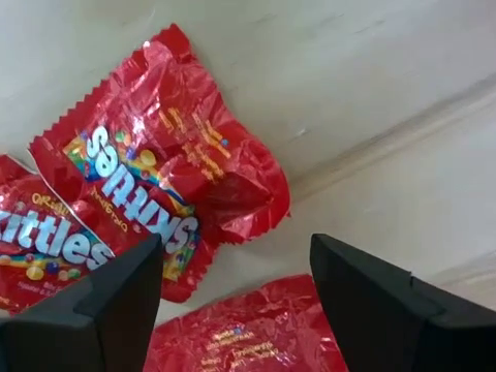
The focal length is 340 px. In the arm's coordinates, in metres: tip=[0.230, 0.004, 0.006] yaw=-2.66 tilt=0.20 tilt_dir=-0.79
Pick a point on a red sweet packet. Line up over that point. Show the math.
Red sweet packet: at (155, 165)
Spot straight below the gripper: (238, 243)
Gap right in the picture ≈ -0.027 m
Gap up in the picture ≈ 0.026 m
Picture right, in the arm's axes = (cos(yaw), sin(yaw)) = (cos(-2.66), sin(-2.66)) = (-0.886, -0.463)
Picture up, in the arm's axes = (-sin(yaw), cos(yaw)) = (0.463, -0.886)
Move = gap right × picture right + gap up × picture up = -0.027 × (-0.886, -0.463) + 0.026 × (0.463, -0.886) = (0.036, -0.011) m
Target = tip + move = (0.230, 0.004) + (0.036, -0.011) = (0.266, -0.007) m
Distance to move = √(0.036² + (-0.011)²) = 0.038 m
Lined up to begin with (within 0.02 m)? 0.038 ≥ 0.02, so no
